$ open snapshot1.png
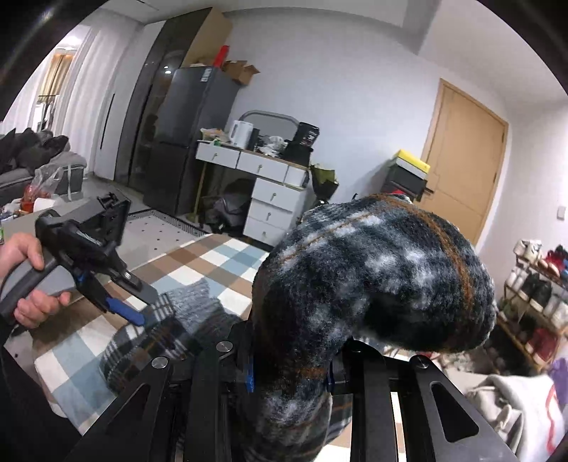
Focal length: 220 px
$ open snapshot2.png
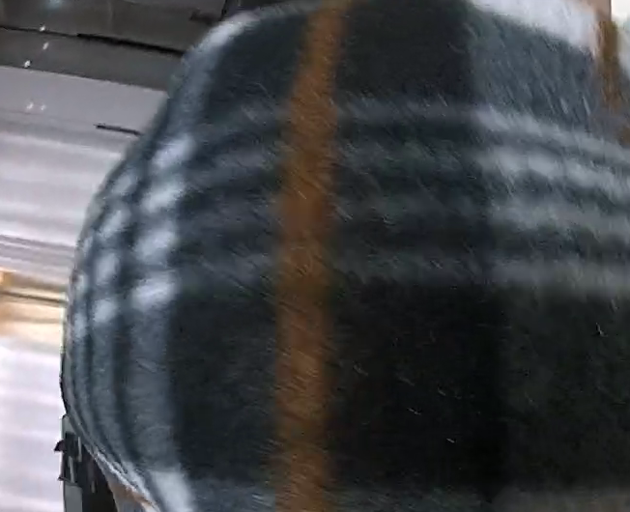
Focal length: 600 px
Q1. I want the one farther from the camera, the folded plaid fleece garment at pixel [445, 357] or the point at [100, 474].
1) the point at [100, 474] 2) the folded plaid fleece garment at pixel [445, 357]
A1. 1) the point at [100, 474]

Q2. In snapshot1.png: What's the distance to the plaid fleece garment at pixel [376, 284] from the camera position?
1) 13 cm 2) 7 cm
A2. 2) 7 cm

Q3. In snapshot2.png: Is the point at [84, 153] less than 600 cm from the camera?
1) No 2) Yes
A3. 2) Yes

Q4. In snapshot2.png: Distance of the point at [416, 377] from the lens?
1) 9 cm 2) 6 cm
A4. 2) 6 cm

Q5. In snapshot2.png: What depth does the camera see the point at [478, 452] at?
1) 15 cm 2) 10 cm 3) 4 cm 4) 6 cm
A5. 4) 6 cm

